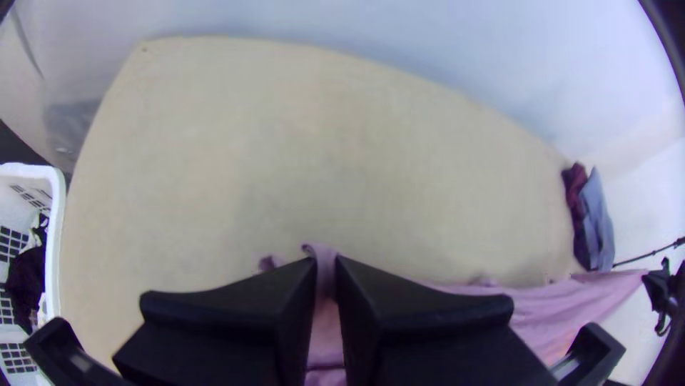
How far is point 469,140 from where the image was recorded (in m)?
0.337

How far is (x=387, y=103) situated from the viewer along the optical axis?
31.1 cm

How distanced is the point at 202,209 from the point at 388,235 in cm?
18.8

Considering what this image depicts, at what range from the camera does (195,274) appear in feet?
0.631

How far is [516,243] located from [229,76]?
1.581 feet

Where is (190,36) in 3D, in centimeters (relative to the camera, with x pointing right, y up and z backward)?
(-20.2, 24.1, -27.0)

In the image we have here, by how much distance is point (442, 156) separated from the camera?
1.004 feet

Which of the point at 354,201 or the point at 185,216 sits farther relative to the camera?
the point at 354,201

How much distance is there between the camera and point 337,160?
262mm

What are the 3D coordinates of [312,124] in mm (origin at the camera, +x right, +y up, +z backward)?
(-15, 82, -268)

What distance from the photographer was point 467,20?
0.259m

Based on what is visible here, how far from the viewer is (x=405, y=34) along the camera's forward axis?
0.308 meters

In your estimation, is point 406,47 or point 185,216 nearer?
point 185,216

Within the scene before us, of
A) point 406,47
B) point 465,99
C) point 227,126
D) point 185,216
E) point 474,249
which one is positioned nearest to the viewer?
point 185,216

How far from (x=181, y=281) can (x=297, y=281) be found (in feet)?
0.581

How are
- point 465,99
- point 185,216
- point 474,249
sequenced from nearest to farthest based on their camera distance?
point 185,216 → point 474,249 → point 465,99

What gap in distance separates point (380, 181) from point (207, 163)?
18.5 cm

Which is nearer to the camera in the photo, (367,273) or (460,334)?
(460,334)

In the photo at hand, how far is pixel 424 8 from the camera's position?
0.842 ft

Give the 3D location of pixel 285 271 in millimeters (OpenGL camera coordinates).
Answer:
(-13, -24, -77)

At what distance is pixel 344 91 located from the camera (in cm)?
29.7

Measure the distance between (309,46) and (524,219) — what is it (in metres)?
0.452

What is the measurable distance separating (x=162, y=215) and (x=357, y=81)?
290 mm
